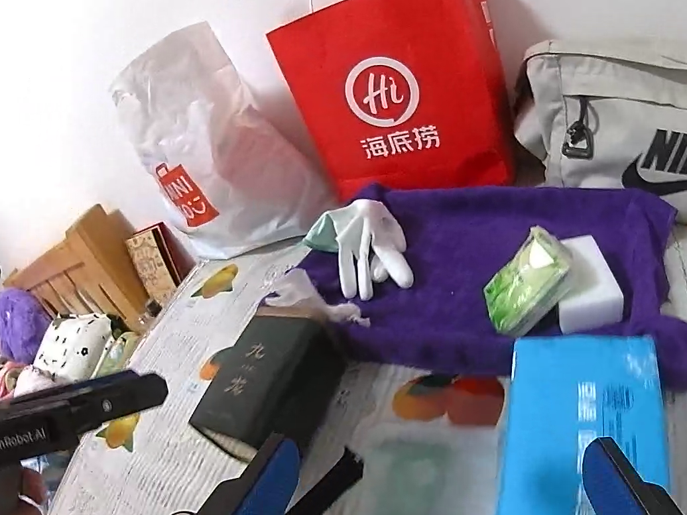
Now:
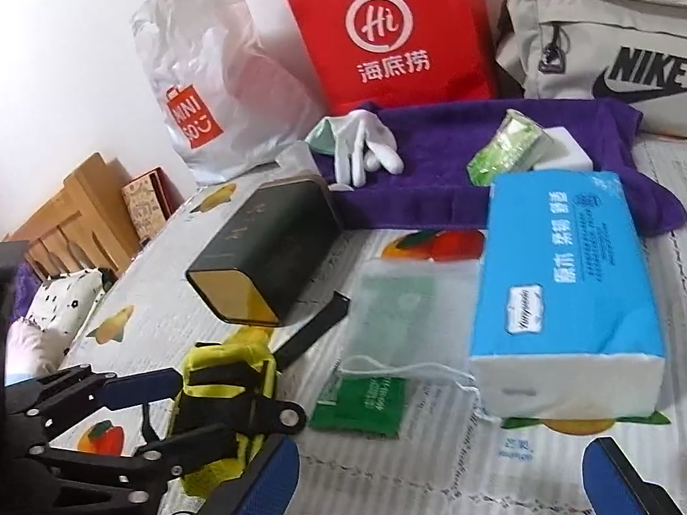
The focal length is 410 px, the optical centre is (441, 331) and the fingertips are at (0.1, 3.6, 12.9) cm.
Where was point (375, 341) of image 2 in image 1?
out of view
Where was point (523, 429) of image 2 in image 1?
out of view
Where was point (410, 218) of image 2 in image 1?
[422, 360]
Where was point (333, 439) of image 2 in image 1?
out of view
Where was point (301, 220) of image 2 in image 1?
[303, 372]
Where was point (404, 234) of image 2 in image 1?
[417, 376]
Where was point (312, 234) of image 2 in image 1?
[317, 376]
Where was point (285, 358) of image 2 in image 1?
out of view
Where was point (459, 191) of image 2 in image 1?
[476, 343]
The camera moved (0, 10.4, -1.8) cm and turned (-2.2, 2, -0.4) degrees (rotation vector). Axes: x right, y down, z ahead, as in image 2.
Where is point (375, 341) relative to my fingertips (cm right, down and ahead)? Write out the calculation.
Match in image 1: out of view, so can't triangulate
Depth by eye ≈ 26.3 cm
Right of the camera = (x - centre x) * depth / focal length = (375 - 441) * 26.3 / 410 = -4.2 cm
Down from the camera = (y - centre y) * depth / focal length = (341 - 331) * 26.3 / 410 = 0.6 cm
From the fingertips = (right, down, depth) - fingertips = (-4.2, 0.6, 26.3) - (0.1, 3.6, 12.9) = (-4.3, -3.0, 13.4) cm
Between the fingers? no
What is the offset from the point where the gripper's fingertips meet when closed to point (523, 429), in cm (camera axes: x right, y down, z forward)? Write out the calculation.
Match in image 1: out of view, so can't triangulate
Depth by eye ≈ 20.2 cm
Right of the camera ≈ 4.2 cm
Down from the camera ≈ 5.0 cm
From the fingertips = (right, down, depth) - fingertips = (4.2, 5.0, 20.2) - (0.1, 3.6, 12.9) = (4.1, 1.4, 7.3) cm
Between the fingers? no
